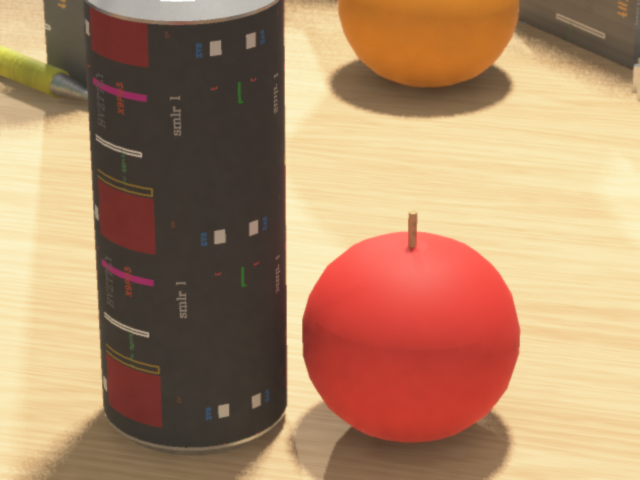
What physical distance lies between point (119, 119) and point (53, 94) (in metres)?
0.289

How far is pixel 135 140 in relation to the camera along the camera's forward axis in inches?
22.27

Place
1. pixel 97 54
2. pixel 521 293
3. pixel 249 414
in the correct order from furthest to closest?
pixel 521 293, pixel 249 414, pixel 97 54

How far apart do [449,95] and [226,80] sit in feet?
1.002

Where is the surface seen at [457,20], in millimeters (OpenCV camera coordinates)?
(52, -83, 823)

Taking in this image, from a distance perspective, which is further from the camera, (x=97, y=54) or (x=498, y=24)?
(x=498, y=24)

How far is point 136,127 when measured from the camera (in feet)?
1.850

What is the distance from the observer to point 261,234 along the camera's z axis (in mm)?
584

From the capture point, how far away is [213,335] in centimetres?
58.8

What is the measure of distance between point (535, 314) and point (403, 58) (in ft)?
0.584

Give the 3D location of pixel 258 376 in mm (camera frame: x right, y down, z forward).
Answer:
(-17, 38, 601)

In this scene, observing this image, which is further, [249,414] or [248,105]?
[249,414]

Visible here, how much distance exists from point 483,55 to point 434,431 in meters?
0.273

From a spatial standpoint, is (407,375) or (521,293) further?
(521,293)

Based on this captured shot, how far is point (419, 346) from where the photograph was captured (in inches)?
22.88

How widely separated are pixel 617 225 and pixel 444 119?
0.110 metres

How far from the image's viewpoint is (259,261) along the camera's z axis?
587 millimetres

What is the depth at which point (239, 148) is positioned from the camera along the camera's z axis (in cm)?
56.8

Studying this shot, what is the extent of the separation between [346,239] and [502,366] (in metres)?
0.150

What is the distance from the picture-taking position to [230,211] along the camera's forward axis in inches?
22.61

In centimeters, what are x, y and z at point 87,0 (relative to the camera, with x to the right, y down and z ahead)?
(-6.0, -6.2, 56.3)

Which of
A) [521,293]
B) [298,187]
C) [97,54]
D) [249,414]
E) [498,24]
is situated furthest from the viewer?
[498,24]

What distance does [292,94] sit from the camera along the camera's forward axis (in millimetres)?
855
